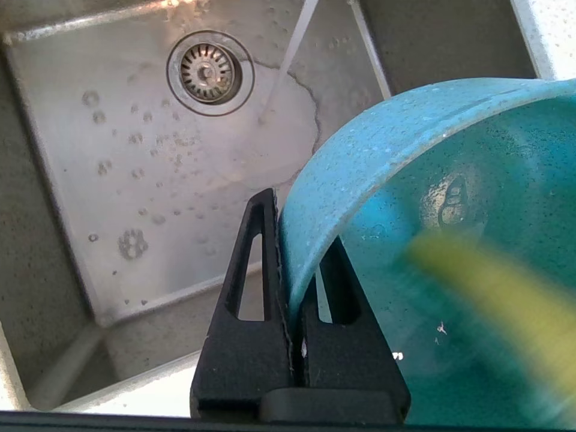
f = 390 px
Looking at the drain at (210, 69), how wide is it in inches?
4.8

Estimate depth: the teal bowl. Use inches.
5.8

